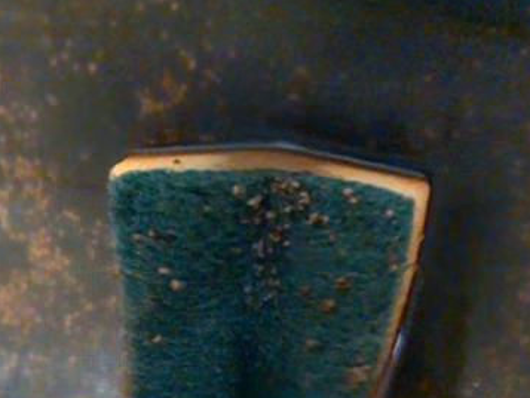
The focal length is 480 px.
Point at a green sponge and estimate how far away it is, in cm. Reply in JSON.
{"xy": [259, 343], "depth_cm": 7.6}
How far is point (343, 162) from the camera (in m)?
0.09
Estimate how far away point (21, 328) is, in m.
0.11
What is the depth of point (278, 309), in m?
0.07
